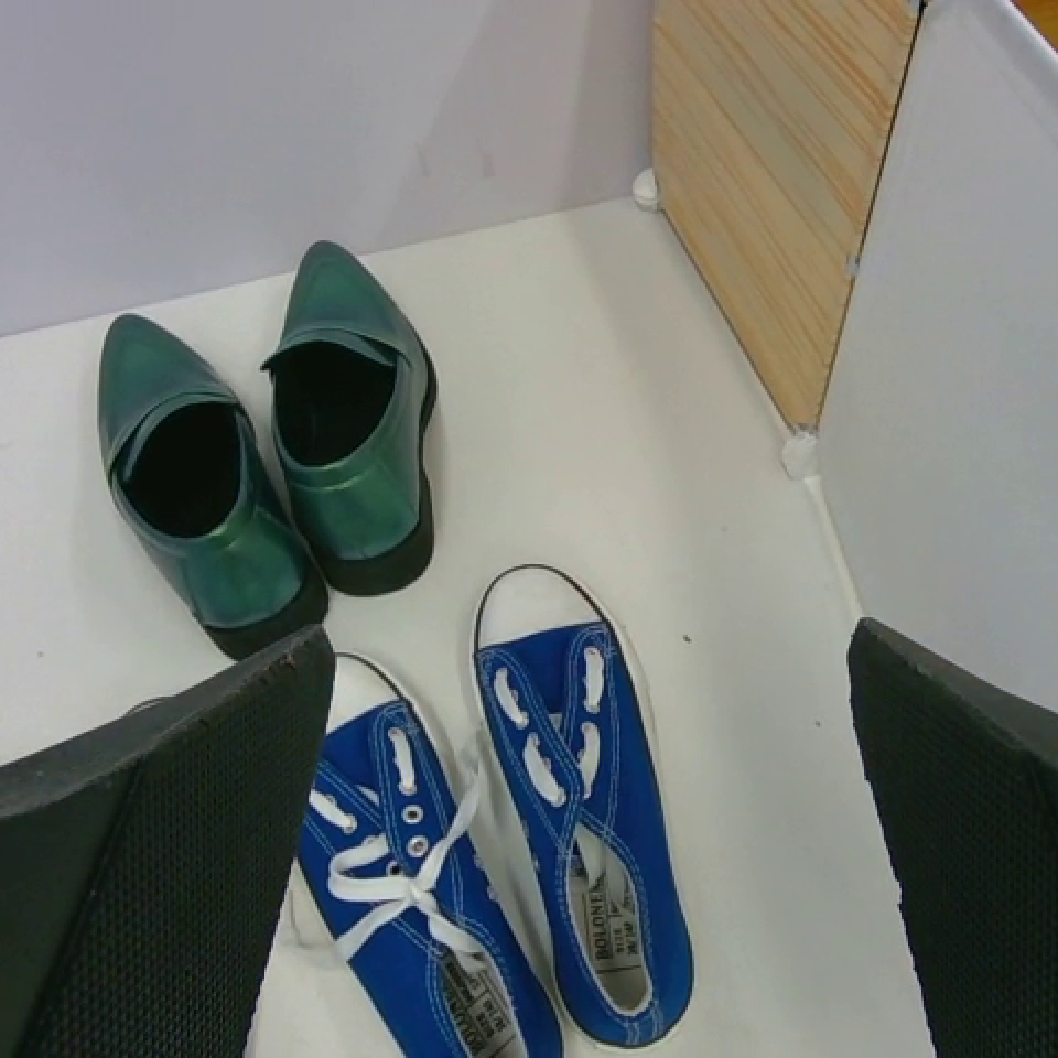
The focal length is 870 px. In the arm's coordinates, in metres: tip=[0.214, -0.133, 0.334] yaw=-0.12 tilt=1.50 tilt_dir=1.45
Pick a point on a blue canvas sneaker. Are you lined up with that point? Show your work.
Blue canvas sneaker: pixel (389, 860)
Where the gripper would land if it went straight down: (618, 940)
Gap right in the image ≈ -0.106 m
Gap up in the image ≈ 0.036 m
Image right, in the arm's axes = (cos(yaw), sin(yaw)) = (cos(-0.12), sin(-0.12)) = (0.993, -0.120)
Image up, in the arm's axes = (-sin(yaw), cos(yaw)) = (0.120, 0.993)
Move = gap right × image right + gap up × image up = -0.106 × (0.993, -0.120) + 0.036 × (0.120, 0.993) = (-0.101, 0.048) m
Target = tip + move = (0.214, -0.133) + (-0.101, 0.048) = (0.113, -0.085) m
Distance to move = √((-0.101)² + 0.048²) = 0.112 m
Lined up (within 0.02 m)? 0.112 ≥ 0.02, so no
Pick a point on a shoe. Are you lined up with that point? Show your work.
Shoe: pixel (181, 463)
Where the gripper would land if it went straight down: (618, 940)
Gap right in the image ≈ -0.257 m
Gap up in the image ≈ 0.263 m
Image right, in the arm's axes = (cos(yaw), sin(yaw)) = (cos(-0.12), sin(-0.12)) = (0.993, -0.120)
Image up, in the arm's axes = (-sin(yaw), cos(yaw)) = (0.120, 0.993)
Move = gap right × image right + gap up × image up = -0.257 × (0.993, -0.120) + 0.263 × (0.120, 0.993) = (-0.224, 0.292) m
Target = tip + move = (0.214, -0.133) + (-0.224, 0.292) = (-0.010, 0.159) m
Distance to move = √((-0.224)² + 0.292²) = 0.368 m
Lined up (within 0.02 m)? 0.368 ≥ 0.02, so no
